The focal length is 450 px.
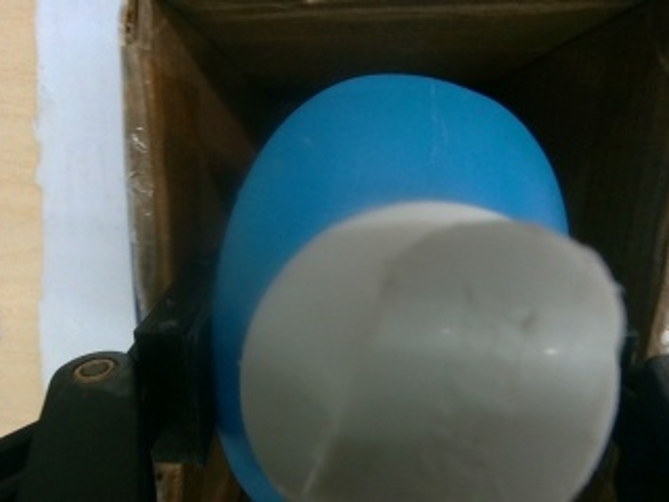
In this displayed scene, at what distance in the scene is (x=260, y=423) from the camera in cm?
6.3

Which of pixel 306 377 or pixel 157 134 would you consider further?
pixel 157 134

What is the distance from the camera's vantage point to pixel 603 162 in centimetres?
10.0

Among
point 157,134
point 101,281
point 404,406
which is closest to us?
point 404,406

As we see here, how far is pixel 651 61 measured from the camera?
8.9 centimetres

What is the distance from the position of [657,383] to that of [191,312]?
0.235ft

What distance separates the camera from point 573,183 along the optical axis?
0.365 ft

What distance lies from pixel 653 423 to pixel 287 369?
0.052 meters

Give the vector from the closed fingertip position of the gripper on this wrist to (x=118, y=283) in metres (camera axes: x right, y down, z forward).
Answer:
(-0.127, 0.012, 0.136)

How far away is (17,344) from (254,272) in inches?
10.58

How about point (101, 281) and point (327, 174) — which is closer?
point (327, 174)

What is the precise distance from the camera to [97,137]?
0.237 m

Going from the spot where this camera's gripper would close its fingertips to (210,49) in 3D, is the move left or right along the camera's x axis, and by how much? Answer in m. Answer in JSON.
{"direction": "left", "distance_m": 0.035}

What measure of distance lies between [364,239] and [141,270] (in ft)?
0.131

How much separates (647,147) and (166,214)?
9.5 centimetres

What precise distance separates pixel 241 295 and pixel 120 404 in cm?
2.4

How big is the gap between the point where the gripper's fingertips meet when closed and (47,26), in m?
0.233

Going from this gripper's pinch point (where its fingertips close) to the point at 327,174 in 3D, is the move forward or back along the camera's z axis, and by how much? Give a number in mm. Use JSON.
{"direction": "back", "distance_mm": 41}

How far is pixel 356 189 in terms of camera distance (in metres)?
0.070

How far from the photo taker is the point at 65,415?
5.9 centimetres

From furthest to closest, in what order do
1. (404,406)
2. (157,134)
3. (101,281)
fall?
(101,281) → (157,134) → (404,406)

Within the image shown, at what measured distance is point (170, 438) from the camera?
73mm

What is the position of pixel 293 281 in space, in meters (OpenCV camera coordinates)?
(-0.006, 0.004, 0.064)

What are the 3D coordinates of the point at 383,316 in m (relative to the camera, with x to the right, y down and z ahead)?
(0.006, 0.008, 0.059)

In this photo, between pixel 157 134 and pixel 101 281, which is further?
pixel 101 281

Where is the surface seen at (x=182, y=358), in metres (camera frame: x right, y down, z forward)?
(-0.024, 0.017, 0.070)

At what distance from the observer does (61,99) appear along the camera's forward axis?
235mm
